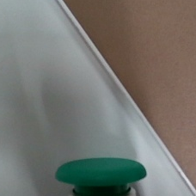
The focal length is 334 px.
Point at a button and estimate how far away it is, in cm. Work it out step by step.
Location: (100, 174)
Edge pixels: (57, 178), (143, 178)
Apparent span = 143 − 57 = 86 px
True span ≈ 3.5 cm
Distance from the camera = focal length × true span ÷ apparent span = 334 × 3.5 ÷ 86 = 13.6 cm
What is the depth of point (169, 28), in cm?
23.2
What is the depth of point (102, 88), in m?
0.163
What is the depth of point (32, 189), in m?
0.168
